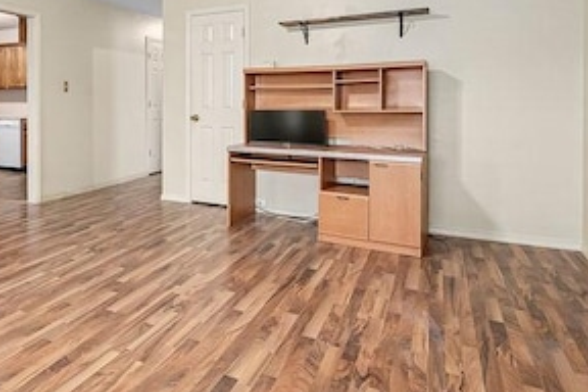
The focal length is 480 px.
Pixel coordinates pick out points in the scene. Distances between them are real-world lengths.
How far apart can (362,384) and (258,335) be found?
1.85 feet

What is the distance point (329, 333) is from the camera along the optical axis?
275cm

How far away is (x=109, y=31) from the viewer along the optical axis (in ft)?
19.7

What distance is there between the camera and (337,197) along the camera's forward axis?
14.2 feet

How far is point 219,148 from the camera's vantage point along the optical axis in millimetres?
5498

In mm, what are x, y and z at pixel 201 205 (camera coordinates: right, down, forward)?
(-1135, 93, 5567)

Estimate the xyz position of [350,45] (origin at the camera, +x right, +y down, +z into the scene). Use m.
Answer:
(0.49, -1.51, 4.88)

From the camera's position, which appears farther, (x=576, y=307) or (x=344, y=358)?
(x=576, y=307)

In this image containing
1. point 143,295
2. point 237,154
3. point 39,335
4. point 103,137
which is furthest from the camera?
point 103,137

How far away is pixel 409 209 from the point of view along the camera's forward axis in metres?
4.13

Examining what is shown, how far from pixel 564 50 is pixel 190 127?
3.53 m

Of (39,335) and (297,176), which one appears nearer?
(39,335)

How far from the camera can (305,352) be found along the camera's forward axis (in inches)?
99.4

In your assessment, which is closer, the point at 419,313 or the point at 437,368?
the point at 437,368

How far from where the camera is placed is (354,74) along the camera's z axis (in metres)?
4.76

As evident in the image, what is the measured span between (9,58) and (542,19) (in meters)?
7.31

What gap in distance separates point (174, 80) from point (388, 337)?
3880mm

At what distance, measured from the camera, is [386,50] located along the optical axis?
478cm

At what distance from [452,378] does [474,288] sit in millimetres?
1239

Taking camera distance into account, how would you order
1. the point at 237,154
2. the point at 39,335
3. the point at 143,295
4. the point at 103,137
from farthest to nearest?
the point at 103,137, the point at 237,154, the point at 143,295, the point at 39,335

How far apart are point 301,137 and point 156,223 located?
5.44ft

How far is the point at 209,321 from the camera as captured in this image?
2.72 meters

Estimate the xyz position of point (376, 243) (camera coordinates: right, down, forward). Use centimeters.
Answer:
(57, 34, 426)
